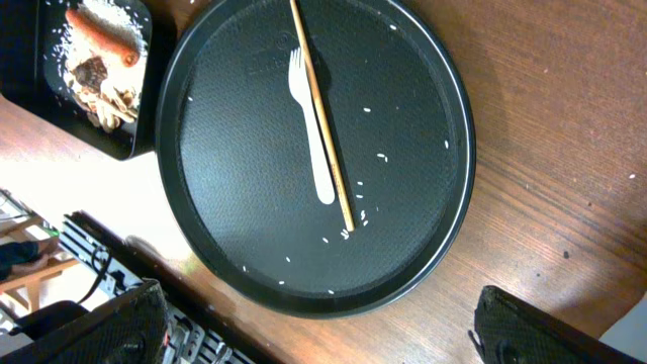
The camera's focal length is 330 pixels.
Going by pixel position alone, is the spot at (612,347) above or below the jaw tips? Below
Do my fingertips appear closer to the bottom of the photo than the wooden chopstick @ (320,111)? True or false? True
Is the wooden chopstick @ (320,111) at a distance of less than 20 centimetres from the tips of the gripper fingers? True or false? False
